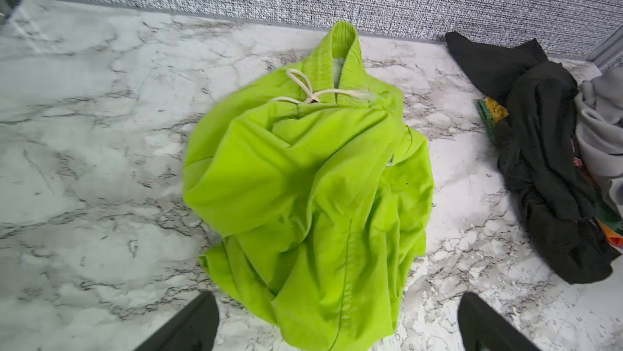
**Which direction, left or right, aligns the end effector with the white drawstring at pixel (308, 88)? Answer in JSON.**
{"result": "left"}

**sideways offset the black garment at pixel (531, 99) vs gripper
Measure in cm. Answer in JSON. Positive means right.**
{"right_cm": 29.2}

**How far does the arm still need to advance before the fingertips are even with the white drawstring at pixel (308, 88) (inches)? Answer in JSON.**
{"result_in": 10.5}

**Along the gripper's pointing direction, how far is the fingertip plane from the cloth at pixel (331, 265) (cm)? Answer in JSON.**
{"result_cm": 9.7}

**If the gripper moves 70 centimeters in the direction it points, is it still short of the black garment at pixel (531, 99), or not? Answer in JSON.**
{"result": false}

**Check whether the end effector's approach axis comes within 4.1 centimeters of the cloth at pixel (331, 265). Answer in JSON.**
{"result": false}

